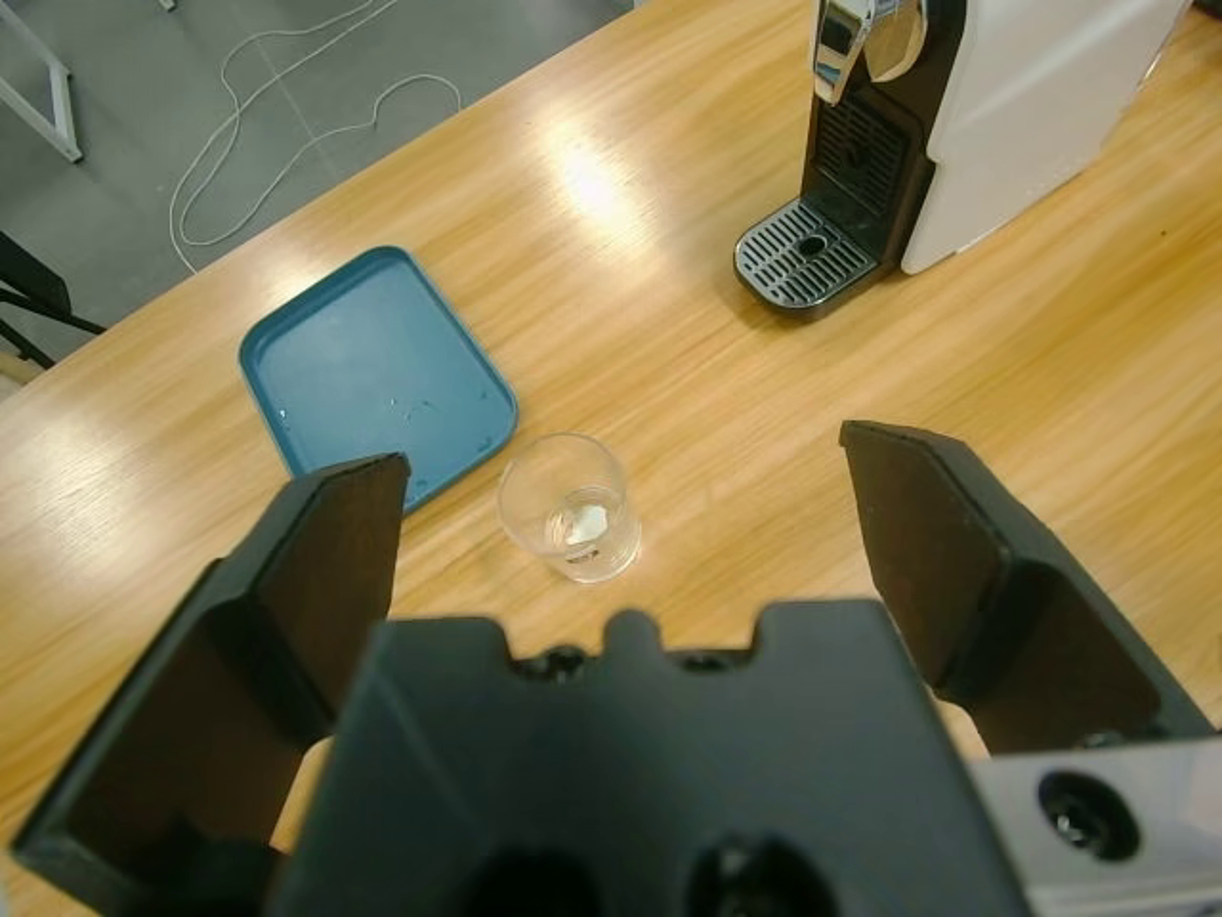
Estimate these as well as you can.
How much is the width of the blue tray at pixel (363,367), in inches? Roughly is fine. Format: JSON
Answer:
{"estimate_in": 7}
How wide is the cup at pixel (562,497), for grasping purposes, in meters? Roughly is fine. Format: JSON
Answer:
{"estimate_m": 0.09}
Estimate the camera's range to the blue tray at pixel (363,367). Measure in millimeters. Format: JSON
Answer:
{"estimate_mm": 460}
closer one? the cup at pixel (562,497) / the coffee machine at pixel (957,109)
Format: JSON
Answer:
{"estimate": "coffee machine"}
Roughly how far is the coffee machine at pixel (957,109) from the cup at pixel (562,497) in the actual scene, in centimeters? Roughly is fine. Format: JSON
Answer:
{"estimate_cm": 31}
